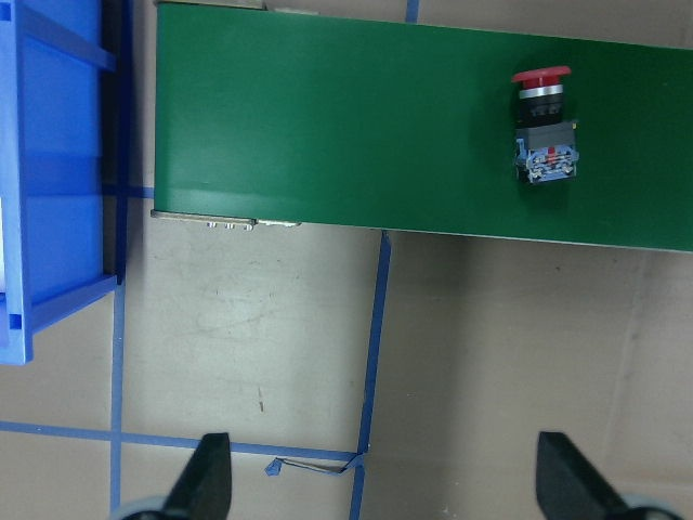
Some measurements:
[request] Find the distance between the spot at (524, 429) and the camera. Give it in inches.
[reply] 19.3 inches
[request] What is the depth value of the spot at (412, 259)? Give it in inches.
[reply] 18.2 inches
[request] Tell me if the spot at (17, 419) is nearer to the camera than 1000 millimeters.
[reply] Yes
